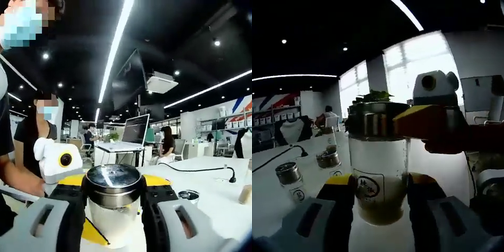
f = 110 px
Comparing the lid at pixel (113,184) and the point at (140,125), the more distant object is the point at (140,125).
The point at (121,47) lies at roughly 7.2 feet from the camera.
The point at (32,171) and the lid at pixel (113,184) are 2.5 feet apart.
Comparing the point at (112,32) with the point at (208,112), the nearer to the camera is the point at (112,32).
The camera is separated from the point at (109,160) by 6.7 feet.
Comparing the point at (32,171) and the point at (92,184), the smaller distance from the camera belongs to the point at (92,184).
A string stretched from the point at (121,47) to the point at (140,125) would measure 7.6 feet.
